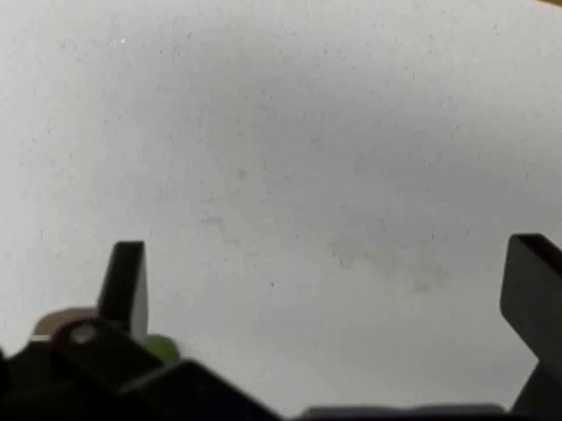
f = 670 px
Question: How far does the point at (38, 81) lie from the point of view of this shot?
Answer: 0.614 m

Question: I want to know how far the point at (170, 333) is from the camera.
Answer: 0.751 m

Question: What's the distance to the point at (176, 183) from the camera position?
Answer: 0.673 m

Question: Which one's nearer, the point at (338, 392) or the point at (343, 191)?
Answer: the point at (343, 191)

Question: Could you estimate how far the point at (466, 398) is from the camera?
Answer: 0.829 m

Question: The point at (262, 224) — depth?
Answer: 0.702 m

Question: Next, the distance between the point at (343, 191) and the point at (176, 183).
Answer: 0.171 m

